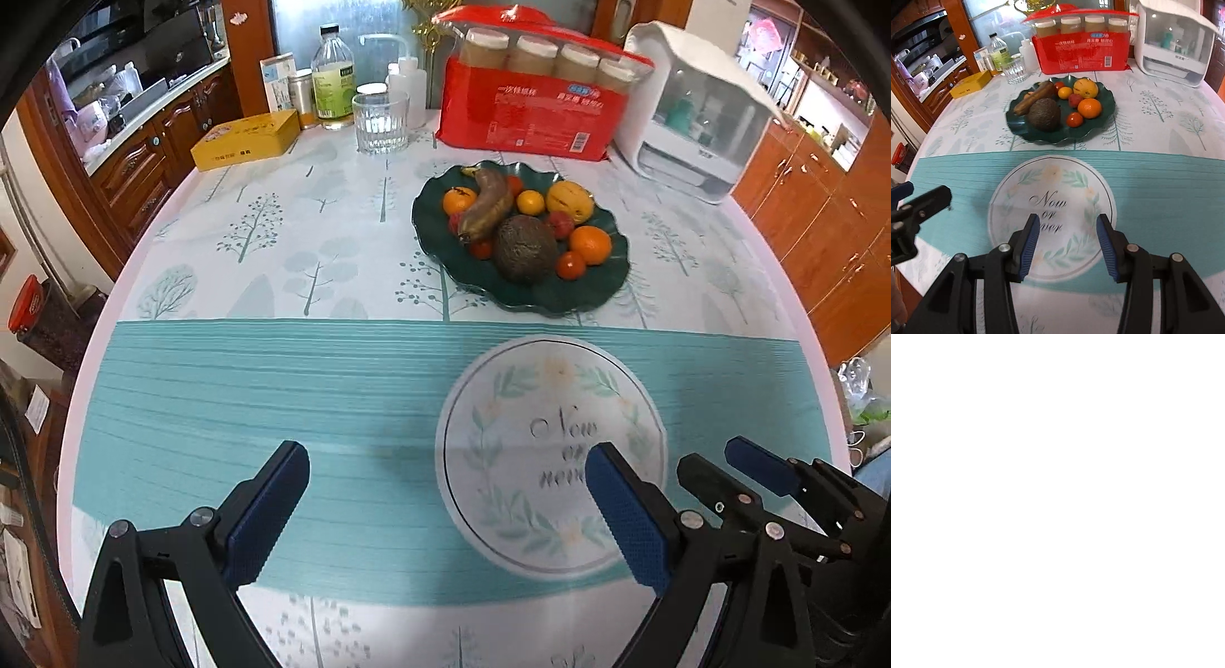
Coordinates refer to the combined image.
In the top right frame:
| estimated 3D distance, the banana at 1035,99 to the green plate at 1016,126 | 2.7 inches. |
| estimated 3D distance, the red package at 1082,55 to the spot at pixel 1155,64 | 9.3 inches. |
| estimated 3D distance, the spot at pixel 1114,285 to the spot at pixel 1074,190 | 6.1 inches. |
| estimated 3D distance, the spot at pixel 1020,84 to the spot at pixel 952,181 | 14.2 inches. |
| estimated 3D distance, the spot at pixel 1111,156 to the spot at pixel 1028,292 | 10.0 inches. |
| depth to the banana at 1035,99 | 11.6 inches. |
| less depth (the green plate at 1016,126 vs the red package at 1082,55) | The green plate. |
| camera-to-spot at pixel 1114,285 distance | 6.1 inches. |
